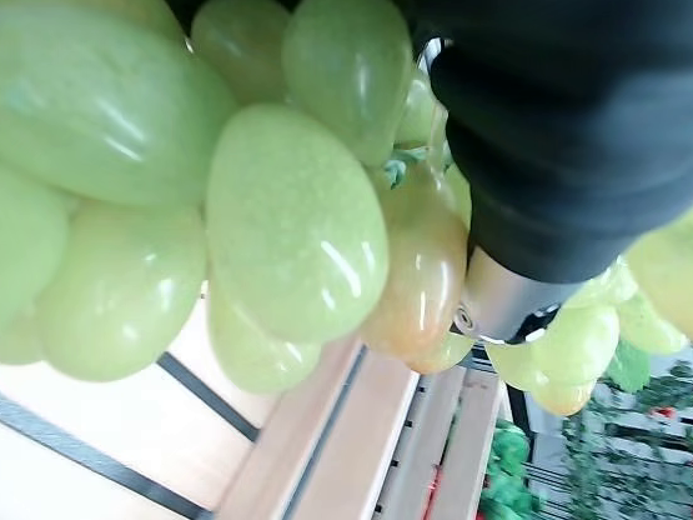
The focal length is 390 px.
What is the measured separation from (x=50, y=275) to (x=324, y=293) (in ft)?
0.16

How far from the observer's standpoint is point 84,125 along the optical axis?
2.46 inches

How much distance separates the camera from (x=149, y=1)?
0.07m

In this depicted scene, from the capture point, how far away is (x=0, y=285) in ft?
0.21

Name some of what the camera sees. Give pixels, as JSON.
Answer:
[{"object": "grapes", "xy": [261, 211]}, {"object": "crate slats", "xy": [373, 461]}]

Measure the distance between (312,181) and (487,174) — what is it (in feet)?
0.09

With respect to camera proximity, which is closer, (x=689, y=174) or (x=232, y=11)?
(x=689, y=174)

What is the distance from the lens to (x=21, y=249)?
0.07m

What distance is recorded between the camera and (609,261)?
6.8cm

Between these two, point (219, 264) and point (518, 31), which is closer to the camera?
point (518, 31)

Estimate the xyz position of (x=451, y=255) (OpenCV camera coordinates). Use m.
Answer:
(0.023, -0.001, 0.084)

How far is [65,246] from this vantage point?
7.1 cm

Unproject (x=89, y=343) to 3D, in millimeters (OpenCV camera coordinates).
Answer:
(-45, 15, 71)

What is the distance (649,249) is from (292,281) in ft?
0.26

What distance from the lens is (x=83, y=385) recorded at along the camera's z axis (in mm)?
250

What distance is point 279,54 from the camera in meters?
0.08

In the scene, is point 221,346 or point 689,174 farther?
point 221,346

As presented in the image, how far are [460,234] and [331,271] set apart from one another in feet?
0.12
